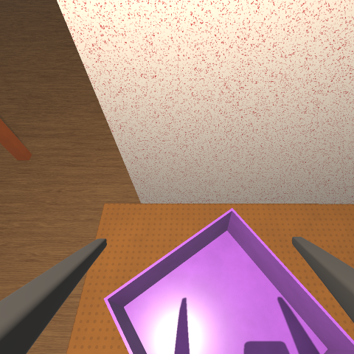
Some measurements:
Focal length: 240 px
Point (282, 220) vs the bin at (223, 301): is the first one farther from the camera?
yes
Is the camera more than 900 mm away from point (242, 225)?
no
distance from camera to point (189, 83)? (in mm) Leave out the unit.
457
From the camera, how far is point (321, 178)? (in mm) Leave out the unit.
682
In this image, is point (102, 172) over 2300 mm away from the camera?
no
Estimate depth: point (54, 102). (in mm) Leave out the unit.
2108
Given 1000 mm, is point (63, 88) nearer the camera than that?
no
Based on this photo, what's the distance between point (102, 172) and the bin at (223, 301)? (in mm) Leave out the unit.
1406
